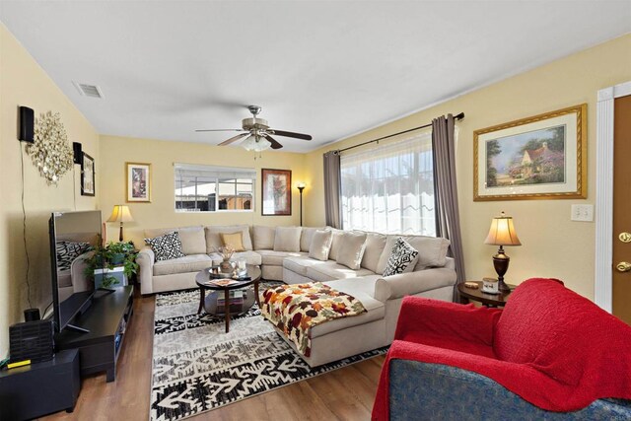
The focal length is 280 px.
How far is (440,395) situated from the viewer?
1.06 m

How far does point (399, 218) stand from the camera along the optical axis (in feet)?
12.8

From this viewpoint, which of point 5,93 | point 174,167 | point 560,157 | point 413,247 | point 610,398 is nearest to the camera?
point 610,398

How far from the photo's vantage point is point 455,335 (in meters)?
1.71

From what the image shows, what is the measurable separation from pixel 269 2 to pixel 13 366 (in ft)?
8.63

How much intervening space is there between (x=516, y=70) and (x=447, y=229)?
5.35 ft

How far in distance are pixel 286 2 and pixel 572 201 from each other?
8.59ft

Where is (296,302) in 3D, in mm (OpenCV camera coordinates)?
(-160, 765, 2363)

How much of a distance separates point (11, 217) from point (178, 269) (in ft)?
7.69

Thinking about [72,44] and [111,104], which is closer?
[72,44]

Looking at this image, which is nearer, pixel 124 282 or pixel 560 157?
pixel 560 157

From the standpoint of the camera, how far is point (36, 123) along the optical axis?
7.71ft

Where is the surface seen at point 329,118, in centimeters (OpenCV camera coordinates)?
(20, -127, 393)

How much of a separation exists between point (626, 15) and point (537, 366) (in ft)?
7.60

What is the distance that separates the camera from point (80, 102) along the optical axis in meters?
3.22

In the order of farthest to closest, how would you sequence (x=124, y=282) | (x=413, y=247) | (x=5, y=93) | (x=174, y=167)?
1. (x=174, y=167)
2. (x=124, y=282)
3. (x=413, y=247)
4. (x=5, y=93)

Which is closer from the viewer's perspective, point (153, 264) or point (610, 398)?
point (610, 398)

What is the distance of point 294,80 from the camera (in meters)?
2.71

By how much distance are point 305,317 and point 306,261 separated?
2049 mm

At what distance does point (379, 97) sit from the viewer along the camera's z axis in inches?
125

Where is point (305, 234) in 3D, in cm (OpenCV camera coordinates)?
(-19, 44, 528)

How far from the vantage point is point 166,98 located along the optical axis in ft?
10.2

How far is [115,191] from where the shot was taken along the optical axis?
15.5 feet
